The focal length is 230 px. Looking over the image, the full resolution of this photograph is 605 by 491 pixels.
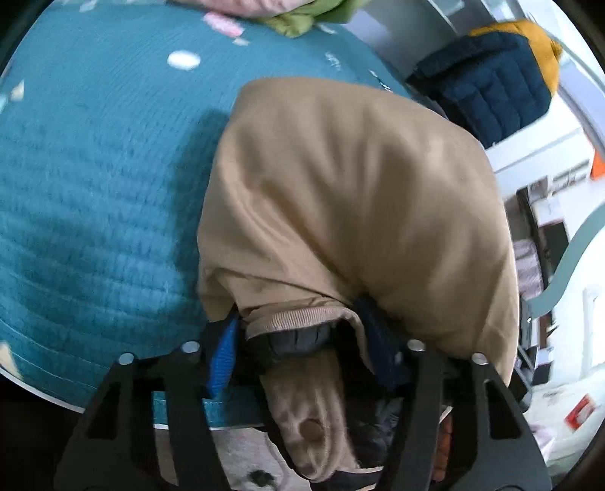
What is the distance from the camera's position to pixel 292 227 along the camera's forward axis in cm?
9.5

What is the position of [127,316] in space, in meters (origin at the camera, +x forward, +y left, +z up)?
(0.097, 0.098, -0.041)

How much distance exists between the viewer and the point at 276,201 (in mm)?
95

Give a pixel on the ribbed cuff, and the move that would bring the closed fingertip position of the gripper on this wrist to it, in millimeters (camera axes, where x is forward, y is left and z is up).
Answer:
(298, 315), offset (-48, 1, 8)

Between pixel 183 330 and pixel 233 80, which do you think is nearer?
pixel 183 330

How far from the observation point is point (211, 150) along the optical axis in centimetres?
16.1

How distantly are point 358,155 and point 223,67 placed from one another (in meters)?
0.23

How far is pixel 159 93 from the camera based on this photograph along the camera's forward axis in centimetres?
14.3

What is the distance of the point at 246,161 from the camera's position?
9.6 centimetres

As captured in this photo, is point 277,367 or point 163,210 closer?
point 277,367

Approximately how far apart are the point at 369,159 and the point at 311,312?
0.07 m

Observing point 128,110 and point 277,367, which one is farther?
point 128,110

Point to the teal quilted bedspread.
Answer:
(94,170)

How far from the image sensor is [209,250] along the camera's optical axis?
100 millimetres

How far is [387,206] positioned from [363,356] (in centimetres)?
6.2

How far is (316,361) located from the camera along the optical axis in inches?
3.68

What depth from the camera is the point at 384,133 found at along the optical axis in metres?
0.09

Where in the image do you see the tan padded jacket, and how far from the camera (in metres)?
(355,196), 0.089 metres

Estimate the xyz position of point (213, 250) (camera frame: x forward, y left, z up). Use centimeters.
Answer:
(9.9, 4.0, -0.3)

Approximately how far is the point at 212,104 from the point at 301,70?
199 millimetres
